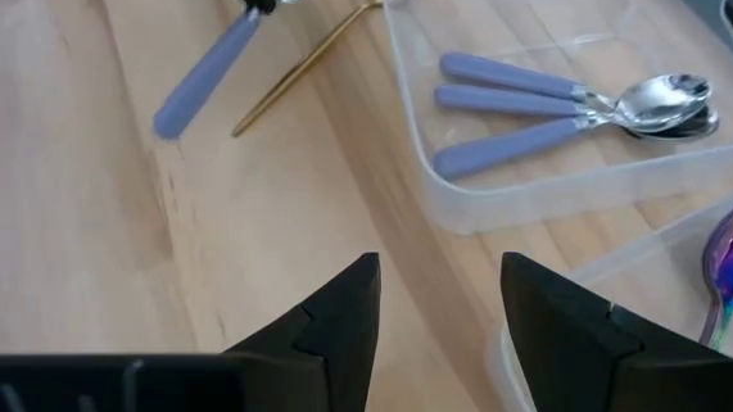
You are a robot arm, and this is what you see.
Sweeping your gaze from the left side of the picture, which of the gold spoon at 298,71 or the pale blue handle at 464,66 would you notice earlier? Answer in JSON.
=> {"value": "the gold spoon"}
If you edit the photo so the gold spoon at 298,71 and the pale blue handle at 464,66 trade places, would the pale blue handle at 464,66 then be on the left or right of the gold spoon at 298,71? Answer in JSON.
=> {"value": "left"}
